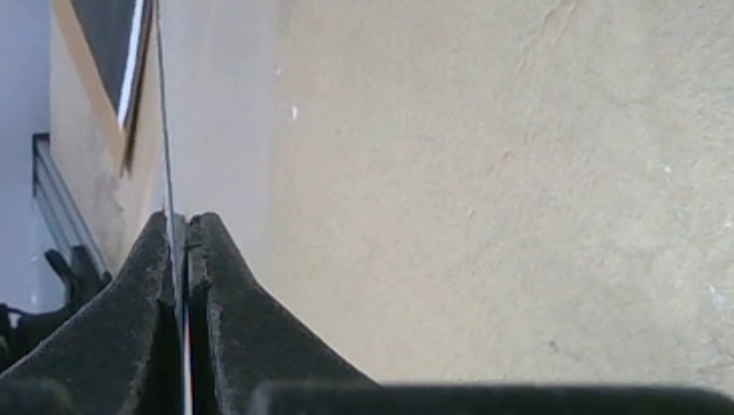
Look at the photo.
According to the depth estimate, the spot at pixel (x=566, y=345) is 23.8 cm from the camera.
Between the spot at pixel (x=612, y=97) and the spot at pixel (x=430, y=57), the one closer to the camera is the spot at pixel (x=612, y=97).
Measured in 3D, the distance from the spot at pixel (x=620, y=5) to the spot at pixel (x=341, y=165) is 13.7 cm.
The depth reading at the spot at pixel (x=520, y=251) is 24.8 cm.
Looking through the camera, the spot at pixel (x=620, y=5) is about 20.9 cm away.
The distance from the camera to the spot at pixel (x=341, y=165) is 32.5 cm.
